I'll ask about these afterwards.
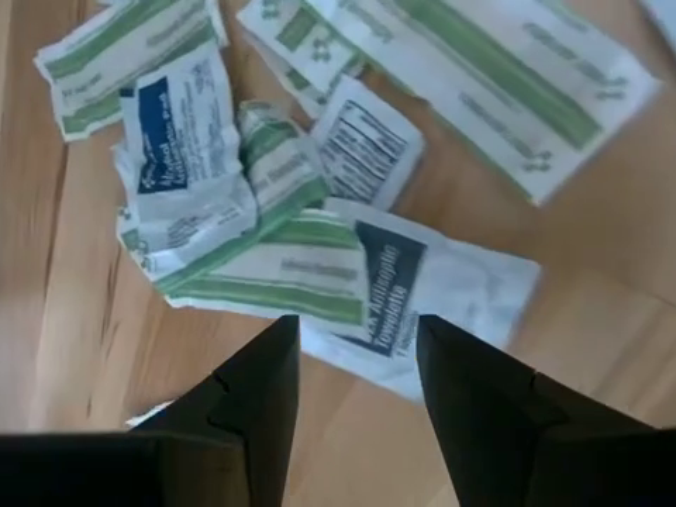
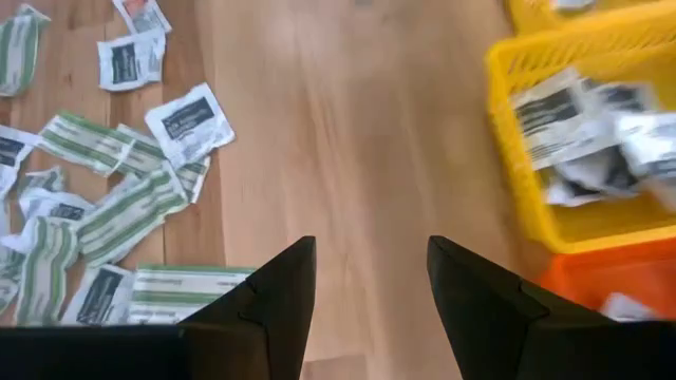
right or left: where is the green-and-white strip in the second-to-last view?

right

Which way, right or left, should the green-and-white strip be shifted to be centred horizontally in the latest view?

right

